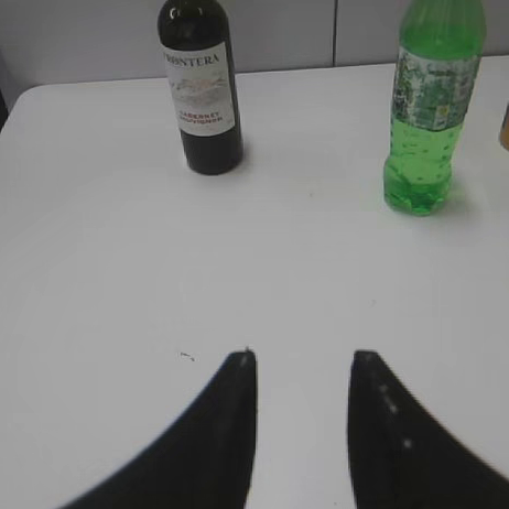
If the dark bottle at [194, 28] were spun around to face directly toward the green sprite bottle at [441, 35], which side of the picture would it be facing, right or left?
A. right
B. left

A

Suppose the green sprite bottle at [441, 35] and a cup placed at the exact middle of the image trade positions. Which way does the green sprite bottle at [441, 35] travel, left or right?
A. left
B. right

A

